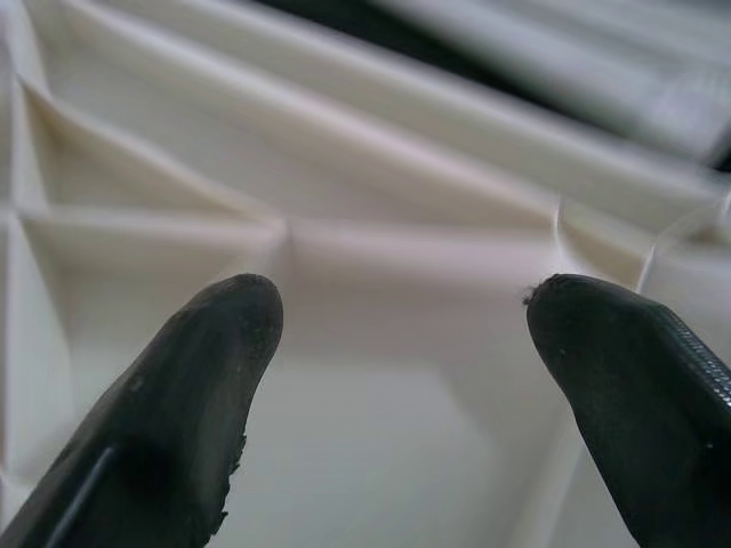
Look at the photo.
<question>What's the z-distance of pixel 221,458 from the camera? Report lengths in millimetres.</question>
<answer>68 millimetres or so.</answer>
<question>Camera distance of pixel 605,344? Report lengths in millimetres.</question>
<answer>Roughly 75 millimetres.</answer>
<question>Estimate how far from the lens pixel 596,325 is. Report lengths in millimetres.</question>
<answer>Pixel 596,325 sits about 78 millimetres away.</answer>
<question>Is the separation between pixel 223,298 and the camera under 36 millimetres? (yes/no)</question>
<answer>no</answer>
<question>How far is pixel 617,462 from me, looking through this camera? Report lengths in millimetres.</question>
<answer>It's about 72 millimetres away.</answer>
